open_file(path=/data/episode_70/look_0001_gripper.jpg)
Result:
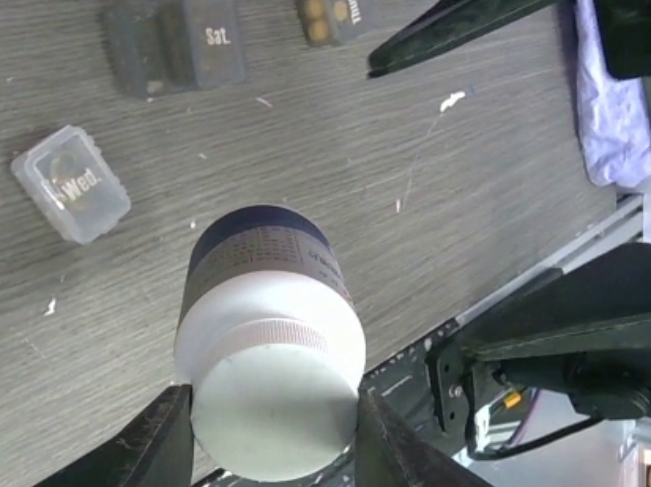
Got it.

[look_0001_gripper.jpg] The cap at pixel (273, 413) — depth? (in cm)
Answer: 13.8 cm
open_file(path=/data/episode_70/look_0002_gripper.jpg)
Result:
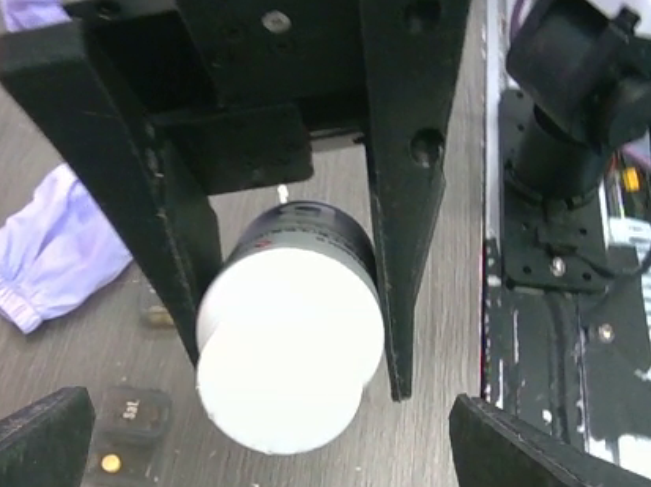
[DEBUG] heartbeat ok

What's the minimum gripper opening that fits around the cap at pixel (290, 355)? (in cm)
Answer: 3.9 cm
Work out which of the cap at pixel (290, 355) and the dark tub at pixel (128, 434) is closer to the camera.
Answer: the cap
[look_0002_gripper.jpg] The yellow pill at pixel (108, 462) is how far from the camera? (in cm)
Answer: 36.7 cm
